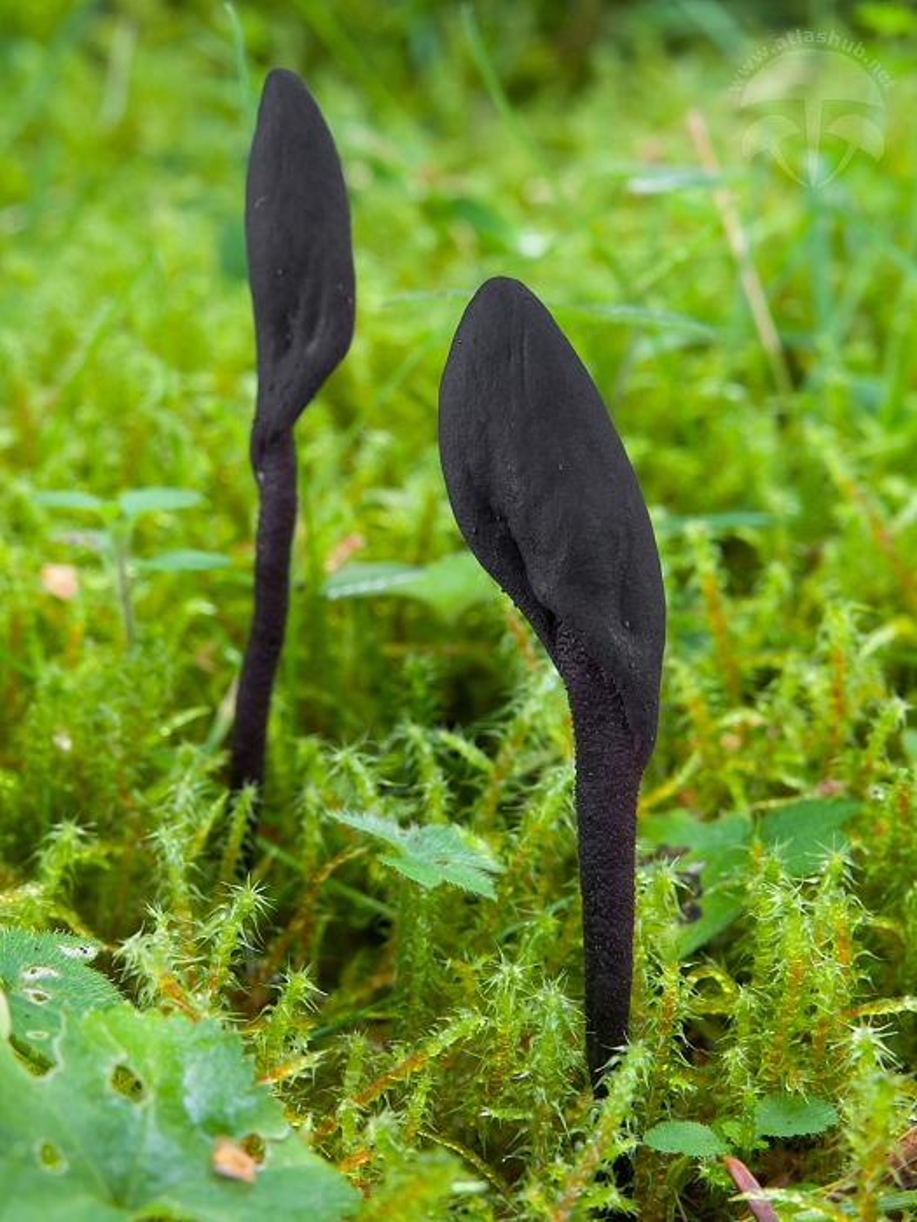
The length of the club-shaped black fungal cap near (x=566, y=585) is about 5.7 centimetres.
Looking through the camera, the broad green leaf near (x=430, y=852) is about 14.6 centimetres away.
